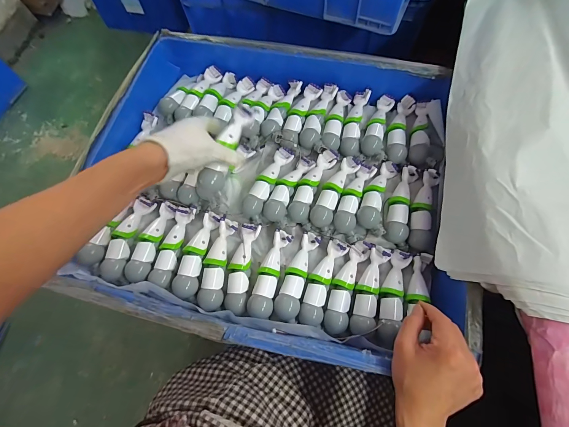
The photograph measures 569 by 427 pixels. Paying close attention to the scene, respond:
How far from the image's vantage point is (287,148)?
1.679ft

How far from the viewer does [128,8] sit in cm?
149.3

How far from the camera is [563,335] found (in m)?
0.280

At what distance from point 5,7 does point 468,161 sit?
2202 mm

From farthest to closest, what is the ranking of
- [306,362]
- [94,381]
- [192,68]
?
1. [94,381]
2. [192,68]
3. [306,362]

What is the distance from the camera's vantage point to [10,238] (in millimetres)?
228

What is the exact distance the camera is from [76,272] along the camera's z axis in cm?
40.7

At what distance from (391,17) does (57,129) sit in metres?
1.533

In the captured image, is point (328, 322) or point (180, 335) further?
point (180, 335)

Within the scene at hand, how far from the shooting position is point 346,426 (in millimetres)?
442

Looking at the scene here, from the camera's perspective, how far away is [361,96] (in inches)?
21.40

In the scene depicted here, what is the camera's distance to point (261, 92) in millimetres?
571

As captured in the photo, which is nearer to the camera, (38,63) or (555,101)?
(555,101)

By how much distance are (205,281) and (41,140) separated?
144.6 centimetres

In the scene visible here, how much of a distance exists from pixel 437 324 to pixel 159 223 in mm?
416

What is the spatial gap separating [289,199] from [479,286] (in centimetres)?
28.7

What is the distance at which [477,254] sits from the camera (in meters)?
0.346

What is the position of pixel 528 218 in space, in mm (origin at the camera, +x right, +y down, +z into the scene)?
(276, 6, 323)

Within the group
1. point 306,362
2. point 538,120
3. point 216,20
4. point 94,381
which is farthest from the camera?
point 94,381

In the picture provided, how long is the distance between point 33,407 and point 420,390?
1.205 m

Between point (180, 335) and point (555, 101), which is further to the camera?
point (180, 335)

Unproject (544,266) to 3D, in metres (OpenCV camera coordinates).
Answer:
(0.273, 0.056, 0.300)

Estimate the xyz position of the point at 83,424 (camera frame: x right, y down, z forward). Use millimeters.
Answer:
(-631, 664, 896)
